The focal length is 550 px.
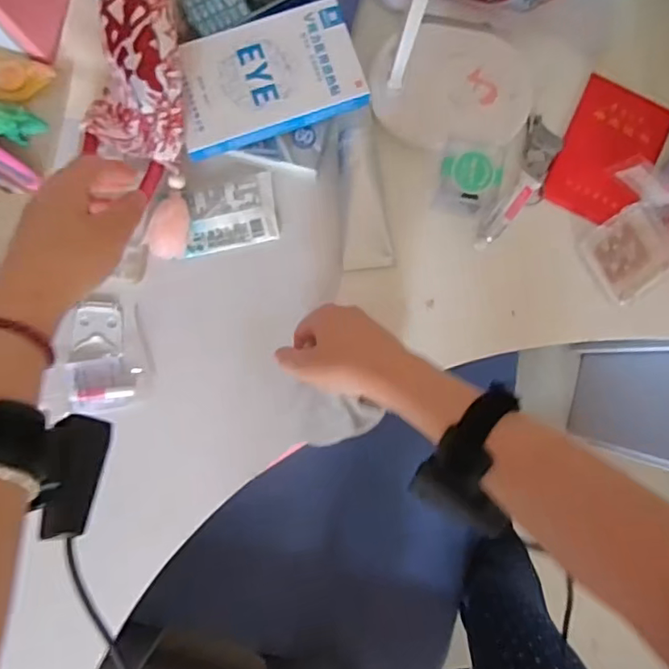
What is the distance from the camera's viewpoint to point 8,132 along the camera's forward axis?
1.716 feet

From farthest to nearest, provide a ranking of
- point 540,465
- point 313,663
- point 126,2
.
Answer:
point 313,663 > point 126,2 > point 540,465

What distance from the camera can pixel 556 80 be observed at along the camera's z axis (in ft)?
1.80

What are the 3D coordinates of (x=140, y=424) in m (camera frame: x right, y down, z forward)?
(-0.185, 0.089, 0.541)

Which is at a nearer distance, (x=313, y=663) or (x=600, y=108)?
(x=600, y=108)

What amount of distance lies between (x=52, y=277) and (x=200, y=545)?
3.002 feet

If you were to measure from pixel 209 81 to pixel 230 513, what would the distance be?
0.87 metres

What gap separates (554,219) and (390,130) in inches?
7.33

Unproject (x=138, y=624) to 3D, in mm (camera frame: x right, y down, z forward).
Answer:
(-371, 558, 1058)

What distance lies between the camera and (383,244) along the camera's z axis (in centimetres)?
54.6

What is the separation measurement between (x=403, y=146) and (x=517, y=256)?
0.16 metres

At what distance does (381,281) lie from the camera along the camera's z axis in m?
0.55

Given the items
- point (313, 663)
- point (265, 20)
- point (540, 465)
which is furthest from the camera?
point (313, 663)

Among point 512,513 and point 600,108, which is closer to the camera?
point 512,513

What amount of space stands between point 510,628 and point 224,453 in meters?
0.45

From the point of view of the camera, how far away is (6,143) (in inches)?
21.52

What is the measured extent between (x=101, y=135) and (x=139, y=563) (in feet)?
1.35

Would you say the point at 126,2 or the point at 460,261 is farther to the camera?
the point at 460,261

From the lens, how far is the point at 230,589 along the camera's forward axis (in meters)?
1.10

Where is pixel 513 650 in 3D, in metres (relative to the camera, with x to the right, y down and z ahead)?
(0.217, 0.379, 0.637)

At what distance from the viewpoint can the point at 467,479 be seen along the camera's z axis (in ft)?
1.14

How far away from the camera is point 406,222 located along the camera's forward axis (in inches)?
21.48

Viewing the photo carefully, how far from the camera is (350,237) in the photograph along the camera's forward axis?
543 mm
